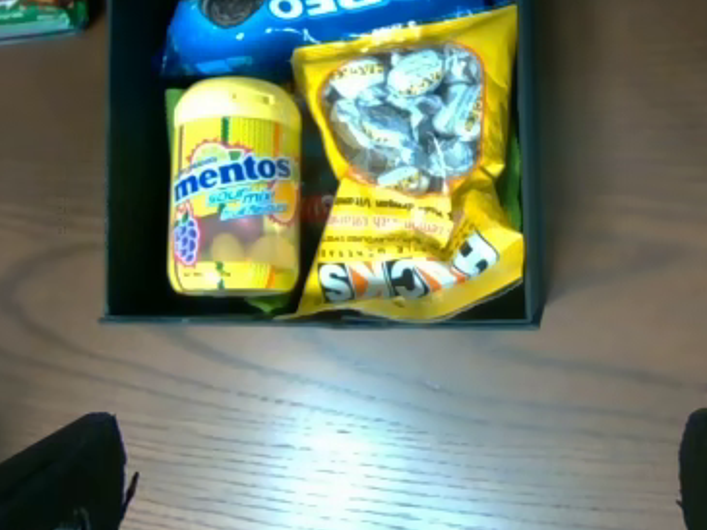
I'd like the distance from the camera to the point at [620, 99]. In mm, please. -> From the lens, the point at [620, 99] is about 299 mm away.
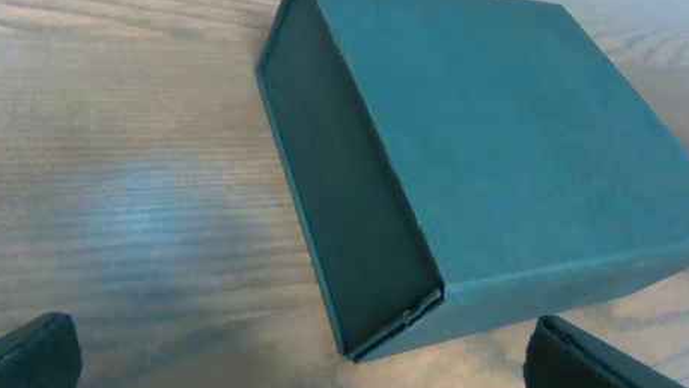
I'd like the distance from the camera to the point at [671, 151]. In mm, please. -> From the lens, the point at [671, 151] is about 281 mm away.
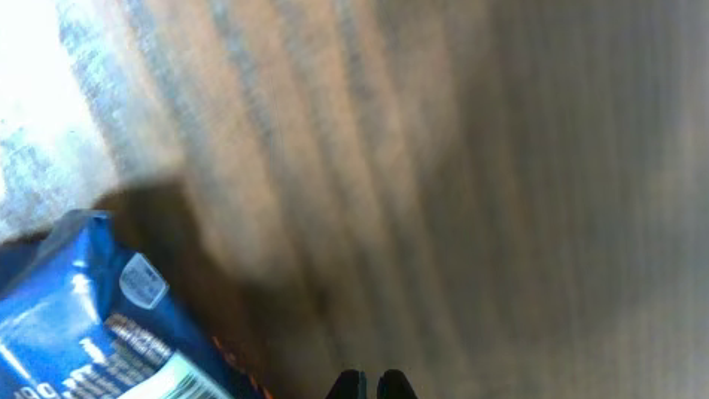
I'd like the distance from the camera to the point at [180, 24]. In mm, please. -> From the lens, the point at [180, 24] is about 83 mm away.
